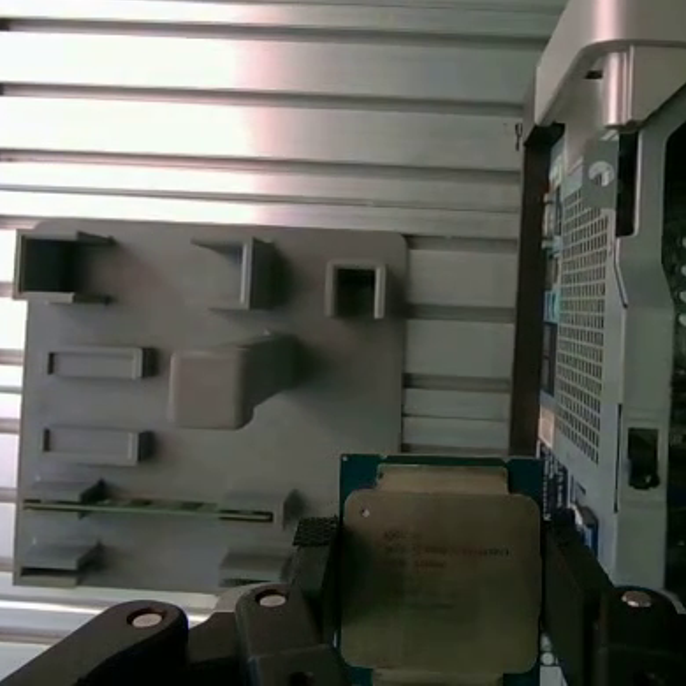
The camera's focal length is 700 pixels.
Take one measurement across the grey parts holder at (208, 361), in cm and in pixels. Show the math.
Physical span ≈ 21.6 cm
Edges: (24, 401), (400, 415)
Span in pixels = √((400 - 24)² + (415 - 401)²) = 376 px
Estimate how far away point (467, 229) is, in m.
0.40
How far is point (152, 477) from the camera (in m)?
0.40
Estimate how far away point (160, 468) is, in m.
0.40
